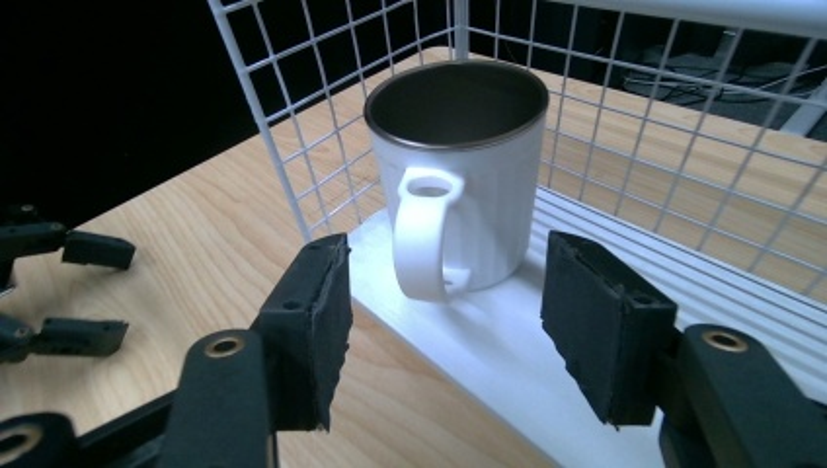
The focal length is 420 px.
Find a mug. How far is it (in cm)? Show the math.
Position in the image: (455, 112)
Endpoints: (447, 61), (491, 285)
Span in pixels = sqrt((491 - 447)^2 + (285 - 61)^2) = 228 px
Physical span ≈ 12.8 cm
Distance from the camera = focal length * physical span / span in pixels = 420 * 12.8 / 228 = 23.6 cm
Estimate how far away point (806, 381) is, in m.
0.194
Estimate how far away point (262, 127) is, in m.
0.207
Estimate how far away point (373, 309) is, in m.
0.245
